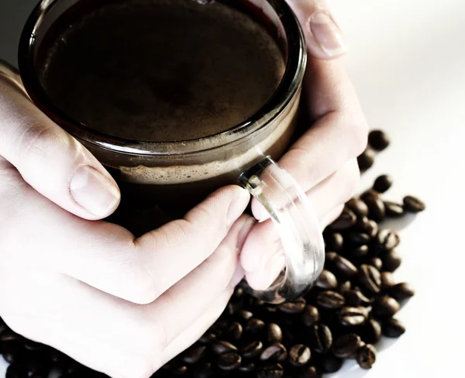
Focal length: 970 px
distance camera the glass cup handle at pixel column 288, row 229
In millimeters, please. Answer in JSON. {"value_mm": 286}
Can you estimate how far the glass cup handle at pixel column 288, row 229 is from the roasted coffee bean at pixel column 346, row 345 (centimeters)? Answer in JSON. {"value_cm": 7.6}
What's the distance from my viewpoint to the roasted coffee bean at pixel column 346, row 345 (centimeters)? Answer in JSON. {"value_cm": 34.3}
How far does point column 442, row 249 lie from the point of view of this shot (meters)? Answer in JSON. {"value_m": 0.375}
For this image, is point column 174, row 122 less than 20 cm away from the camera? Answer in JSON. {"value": false}
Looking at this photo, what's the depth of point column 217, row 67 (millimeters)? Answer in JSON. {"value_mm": 313}
